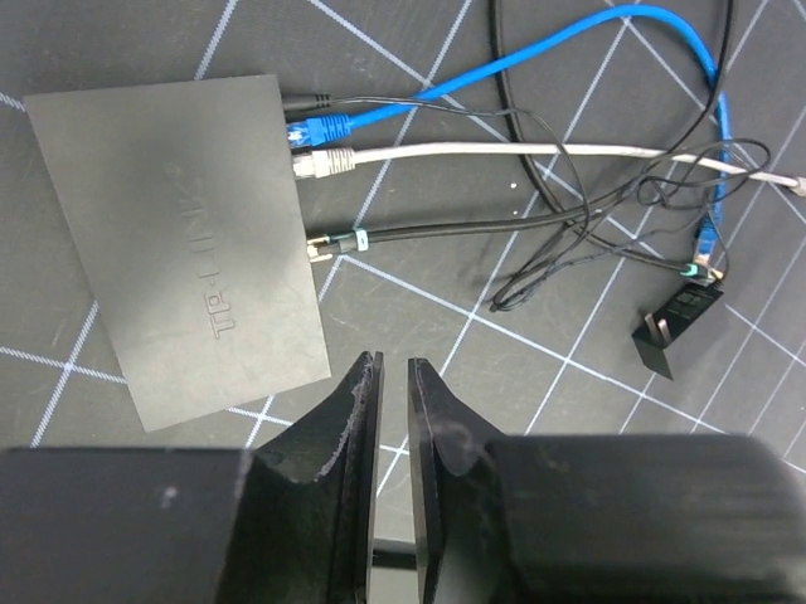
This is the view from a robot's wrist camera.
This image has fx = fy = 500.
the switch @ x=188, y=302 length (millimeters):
156
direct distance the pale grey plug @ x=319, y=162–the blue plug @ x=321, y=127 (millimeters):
17
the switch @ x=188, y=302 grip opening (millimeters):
98
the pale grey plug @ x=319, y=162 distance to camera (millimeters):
248
